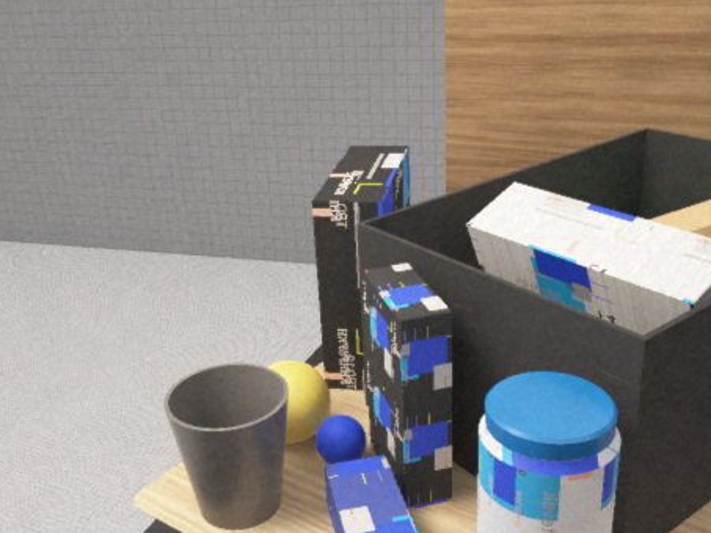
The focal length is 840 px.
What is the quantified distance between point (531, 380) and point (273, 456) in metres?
0.191

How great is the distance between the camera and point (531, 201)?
2.297 ft

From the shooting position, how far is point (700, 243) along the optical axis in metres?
0.597

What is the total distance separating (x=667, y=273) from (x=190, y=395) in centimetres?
34.7

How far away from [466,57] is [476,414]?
0.621 metres

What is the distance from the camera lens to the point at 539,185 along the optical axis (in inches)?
31.07

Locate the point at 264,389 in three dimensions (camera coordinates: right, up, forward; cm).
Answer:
(-6.7, -9.1, 62.0)

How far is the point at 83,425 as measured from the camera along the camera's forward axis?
2.405 m

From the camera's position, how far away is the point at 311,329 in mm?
2879

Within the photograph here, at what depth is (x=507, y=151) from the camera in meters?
1.132

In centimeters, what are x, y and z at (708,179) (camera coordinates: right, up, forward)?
(34.4, 8.5, 83.5)

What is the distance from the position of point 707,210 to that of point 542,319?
0.266 meters

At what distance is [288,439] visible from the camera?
66.7 cm

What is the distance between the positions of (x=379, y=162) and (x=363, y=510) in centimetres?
34.1

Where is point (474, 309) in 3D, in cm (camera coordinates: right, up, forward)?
(8.2, -3.0, 58.5)

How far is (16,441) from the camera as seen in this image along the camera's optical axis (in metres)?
2.347

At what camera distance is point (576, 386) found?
1.610ft
